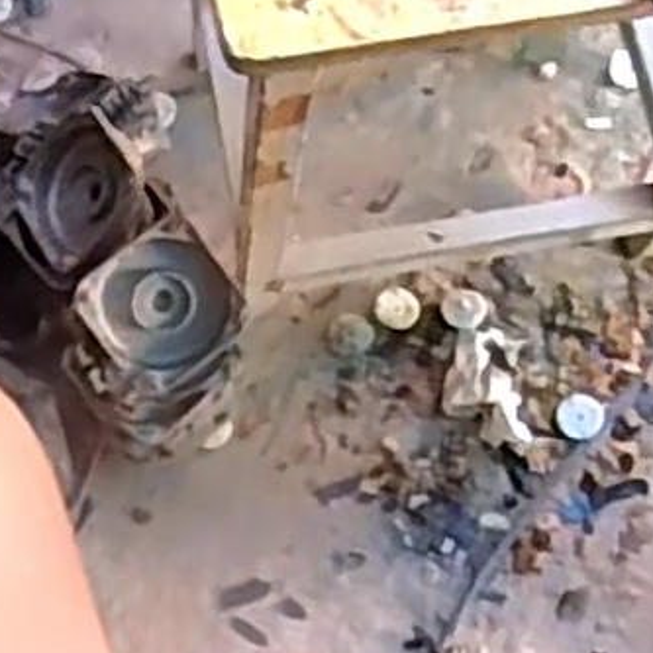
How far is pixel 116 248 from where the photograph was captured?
789 mm

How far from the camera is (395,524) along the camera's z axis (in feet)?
2.927

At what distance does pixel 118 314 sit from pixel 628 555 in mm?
375

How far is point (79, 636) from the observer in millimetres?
464

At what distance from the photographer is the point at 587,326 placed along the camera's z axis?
3.092 feet

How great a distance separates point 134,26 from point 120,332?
31.1 cm

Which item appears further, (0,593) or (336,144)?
(336,144)

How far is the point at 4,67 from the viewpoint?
3.183 feet

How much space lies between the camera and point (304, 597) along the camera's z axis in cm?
87.7

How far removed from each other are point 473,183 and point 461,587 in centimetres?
28.4

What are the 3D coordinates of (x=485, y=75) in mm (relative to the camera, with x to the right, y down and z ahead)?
(122, -192, 1011)

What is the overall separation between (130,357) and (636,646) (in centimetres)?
37.6

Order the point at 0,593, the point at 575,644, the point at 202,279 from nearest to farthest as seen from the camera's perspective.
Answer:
the point at 0,593, the point at 202,279, the point at 575,644

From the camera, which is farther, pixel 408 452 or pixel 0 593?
pixel 408 452

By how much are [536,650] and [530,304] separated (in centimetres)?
23.0

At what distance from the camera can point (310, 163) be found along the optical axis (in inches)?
37.57

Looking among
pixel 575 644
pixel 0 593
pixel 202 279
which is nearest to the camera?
pixel 0 593

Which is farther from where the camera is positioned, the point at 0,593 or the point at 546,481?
the point at 546,481

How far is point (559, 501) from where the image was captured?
0.906m

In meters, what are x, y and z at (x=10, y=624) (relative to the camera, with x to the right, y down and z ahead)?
(-0.103, 0.096, 0.437)

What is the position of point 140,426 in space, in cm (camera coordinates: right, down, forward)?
(-11.2, 6.0, 79.9)

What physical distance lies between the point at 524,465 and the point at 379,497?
0.330 feet

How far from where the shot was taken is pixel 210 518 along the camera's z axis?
892mm
